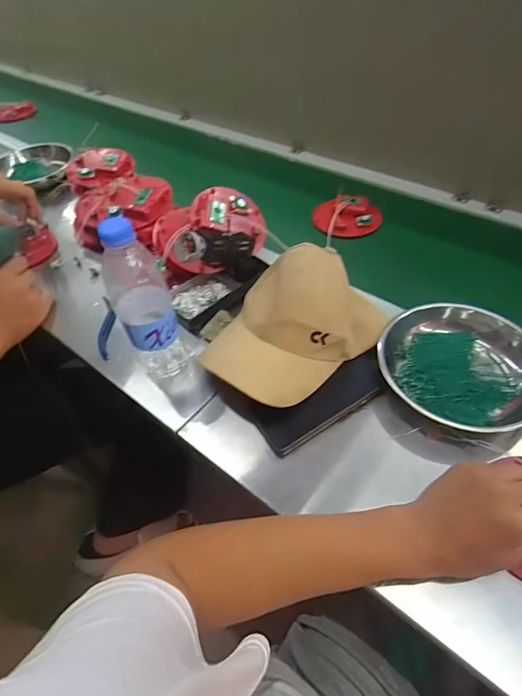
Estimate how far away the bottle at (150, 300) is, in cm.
47.3
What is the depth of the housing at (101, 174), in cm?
77.2
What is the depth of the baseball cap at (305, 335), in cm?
50.5
